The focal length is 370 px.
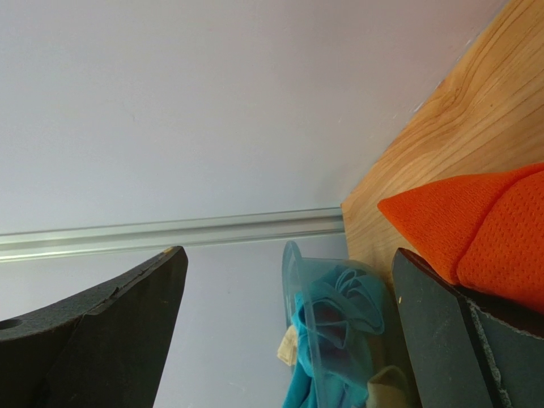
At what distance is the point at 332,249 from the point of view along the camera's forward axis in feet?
1.60

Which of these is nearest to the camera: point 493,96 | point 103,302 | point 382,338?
point 103,302

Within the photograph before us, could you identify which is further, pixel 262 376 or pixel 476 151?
pixel 262 376

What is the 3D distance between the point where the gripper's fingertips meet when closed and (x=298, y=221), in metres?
0.35

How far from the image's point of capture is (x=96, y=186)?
331 mm

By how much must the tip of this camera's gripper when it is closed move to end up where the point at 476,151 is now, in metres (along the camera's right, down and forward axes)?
(0.094, -0.047, 0.028)

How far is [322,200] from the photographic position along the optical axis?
446mm

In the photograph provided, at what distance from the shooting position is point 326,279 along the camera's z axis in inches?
11.30

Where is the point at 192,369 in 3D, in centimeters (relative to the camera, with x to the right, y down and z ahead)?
(-10.0, 21.1, 47.0)

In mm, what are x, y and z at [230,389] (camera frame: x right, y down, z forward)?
(-52, 235, 465)

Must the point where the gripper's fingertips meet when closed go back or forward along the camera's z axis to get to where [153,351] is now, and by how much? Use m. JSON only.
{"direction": "back", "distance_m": 0.037}

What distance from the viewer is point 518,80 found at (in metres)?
0.14

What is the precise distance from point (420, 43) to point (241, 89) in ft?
0.30

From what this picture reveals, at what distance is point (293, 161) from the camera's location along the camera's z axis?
314 millimetres

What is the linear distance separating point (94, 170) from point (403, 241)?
0.808 ft

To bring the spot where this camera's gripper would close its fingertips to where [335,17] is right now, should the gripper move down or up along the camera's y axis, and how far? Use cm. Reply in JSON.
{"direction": "up", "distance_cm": 9.7}

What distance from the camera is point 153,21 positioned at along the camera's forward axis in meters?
0.15

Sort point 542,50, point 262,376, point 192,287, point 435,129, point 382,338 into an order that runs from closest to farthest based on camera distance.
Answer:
point 542,50, point 435,129, point 382,338, point 262,376, point 192,287

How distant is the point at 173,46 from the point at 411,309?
0.468 feet

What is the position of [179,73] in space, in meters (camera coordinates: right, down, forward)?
(-0.044, -0.063, 0.181)

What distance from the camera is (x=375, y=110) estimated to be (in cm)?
23.3

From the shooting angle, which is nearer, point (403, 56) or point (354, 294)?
point (403, 56)

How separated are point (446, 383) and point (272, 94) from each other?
0.16 m

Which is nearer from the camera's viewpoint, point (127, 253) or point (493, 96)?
point (493, 96)

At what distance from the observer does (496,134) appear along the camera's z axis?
161 mm

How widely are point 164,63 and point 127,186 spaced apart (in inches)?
7.62

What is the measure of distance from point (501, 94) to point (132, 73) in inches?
6.66
